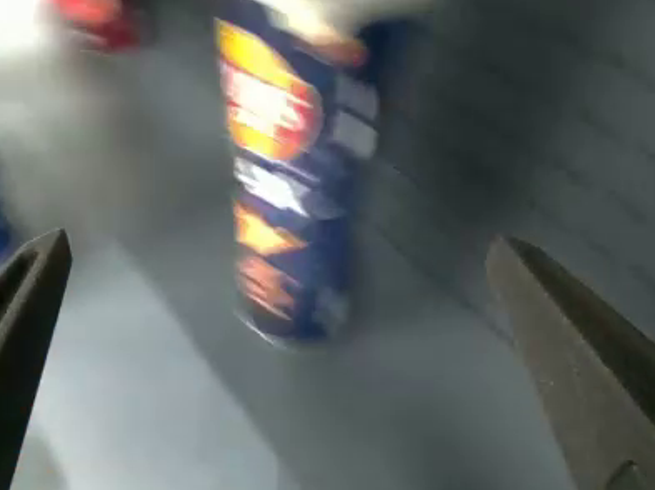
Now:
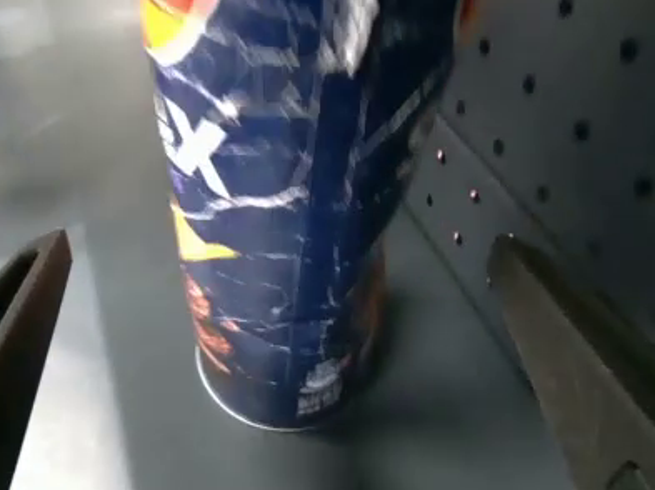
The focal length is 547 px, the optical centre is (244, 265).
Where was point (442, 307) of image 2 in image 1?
[381, 252]
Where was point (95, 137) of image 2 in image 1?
[101, 197]
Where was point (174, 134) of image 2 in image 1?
[269, 187]
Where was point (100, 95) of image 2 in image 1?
[89, 165]
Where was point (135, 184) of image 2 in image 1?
[148, 224]
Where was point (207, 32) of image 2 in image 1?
[296, 146]
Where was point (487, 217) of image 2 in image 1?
[396, 190]
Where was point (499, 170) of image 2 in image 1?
[396, 162]
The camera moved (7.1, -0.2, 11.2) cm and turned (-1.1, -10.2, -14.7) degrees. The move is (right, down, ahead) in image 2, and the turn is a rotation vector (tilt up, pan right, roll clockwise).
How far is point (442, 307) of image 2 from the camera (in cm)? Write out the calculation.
In image 1: (381, 252)
Lens distortion: small
Corrected for the turn = (381, 252) rotated by (1.1, 10.2, 14.7) degrees = (490, 291)
Disparity in x = 490 - 442 = 48 px
Pixels from centre = 490 - 244 = 246 px
Depth = (focal length * move right - pixels from centre * move ahead) / disparity = (547 * 7.1 - 246 * 11.2) / 48 = (3883.7 - 2755.2) / 48 = 1128.5 / 48 = 23.5 cm
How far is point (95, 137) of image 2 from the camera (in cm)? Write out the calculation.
In image 1: (101, 197)
Lens distortion: small
Corrected for the turn = (101, 197) rotated by (1.1, 10.2, 14.7) degrees = (223, 167)
Disparity in x = 223 - 95 = 128 px
Pixels from centre = 223 - 244 = -21 px
Depth = (focal length * move right - pixels from centre * move ahead) / disparity = (547 * 7.1 - (-21) * 11.2) / 128 = (3883.7 - (-235.2)) / 128 = 4118.9 / 128 = 32.2 cm
